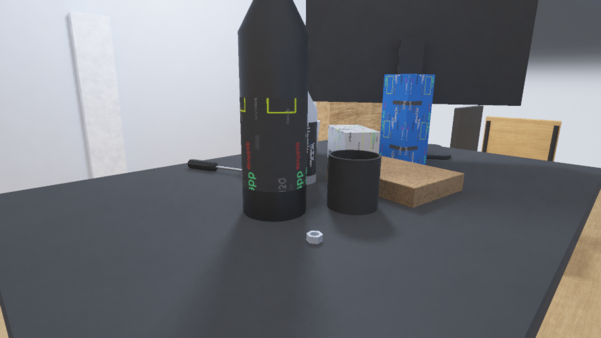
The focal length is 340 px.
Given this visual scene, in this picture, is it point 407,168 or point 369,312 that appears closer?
point 369,312

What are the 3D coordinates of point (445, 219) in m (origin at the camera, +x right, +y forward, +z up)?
(0.192, 0.451, -0.067)

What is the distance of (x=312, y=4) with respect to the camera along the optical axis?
2.836 feet

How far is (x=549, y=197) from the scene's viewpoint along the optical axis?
0.55 metres

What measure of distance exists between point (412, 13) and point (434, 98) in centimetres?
21.4

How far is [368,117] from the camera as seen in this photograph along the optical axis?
8.970 ft

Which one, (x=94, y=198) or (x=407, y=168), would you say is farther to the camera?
(x=407, y=168)

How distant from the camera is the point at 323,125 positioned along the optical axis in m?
2.44

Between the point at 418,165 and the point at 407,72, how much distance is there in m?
0.32

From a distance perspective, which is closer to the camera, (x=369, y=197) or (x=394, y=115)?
(x=369, y=197)

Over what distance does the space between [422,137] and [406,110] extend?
3.07 inches

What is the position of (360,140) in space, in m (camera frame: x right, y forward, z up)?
(0.122, 0.694, 0.058)

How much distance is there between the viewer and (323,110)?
2.42m

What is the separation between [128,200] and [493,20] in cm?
85.6

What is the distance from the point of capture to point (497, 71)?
816mm

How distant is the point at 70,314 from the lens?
259 mm

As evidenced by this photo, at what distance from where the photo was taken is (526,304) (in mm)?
277
